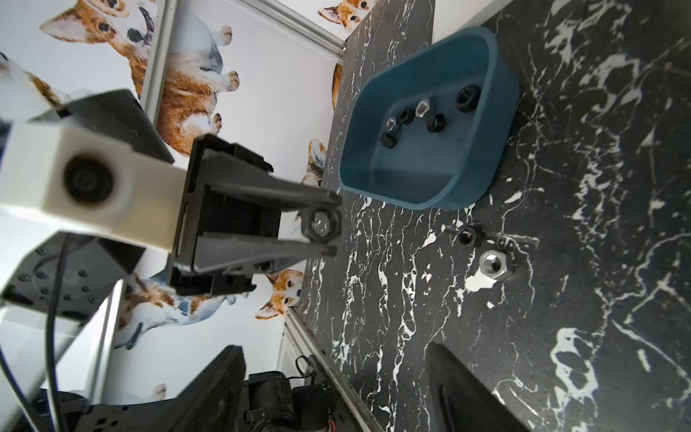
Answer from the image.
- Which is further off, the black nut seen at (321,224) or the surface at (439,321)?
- The surface at (439,321).
